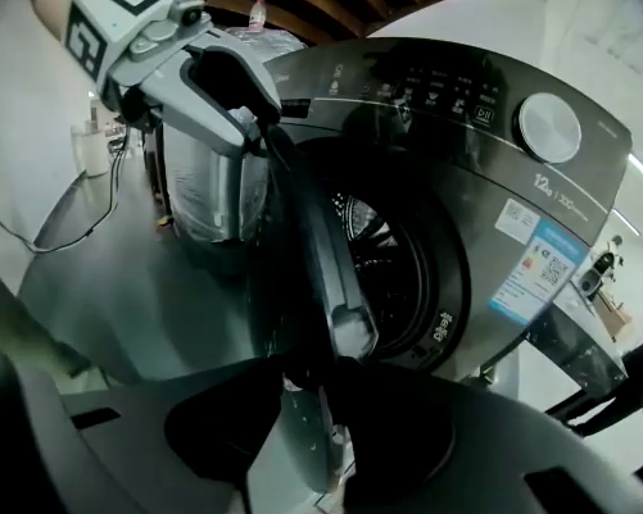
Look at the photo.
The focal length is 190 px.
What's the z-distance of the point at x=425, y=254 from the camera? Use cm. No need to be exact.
About 23 cm.

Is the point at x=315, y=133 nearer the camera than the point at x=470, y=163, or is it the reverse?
The point at x=470, y=163.

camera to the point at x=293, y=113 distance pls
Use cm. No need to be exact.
About 28 cm.

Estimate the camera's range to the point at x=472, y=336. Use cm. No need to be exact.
About 21 cm.

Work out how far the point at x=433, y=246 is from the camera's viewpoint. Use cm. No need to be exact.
About 22 cm.

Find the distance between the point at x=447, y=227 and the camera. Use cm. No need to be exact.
About 20 cm.

